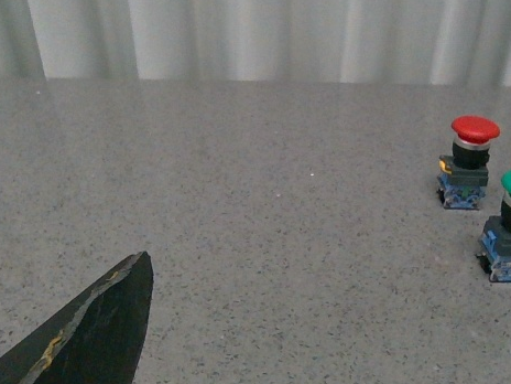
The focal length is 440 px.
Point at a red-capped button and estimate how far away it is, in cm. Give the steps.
Location: (476, 129)
Edges: (455, 130), (499, 130)
Size in pixels = 499 - 455 = 44 px
Actual size ≈ 3.5 cm
Distance = focal length × actual size / size in pixels = 440 × 3.5 / 44 = 35.0 cm
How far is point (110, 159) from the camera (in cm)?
46.7
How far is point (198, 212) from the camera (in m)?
0.382
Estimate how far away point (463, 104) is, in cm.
62.3
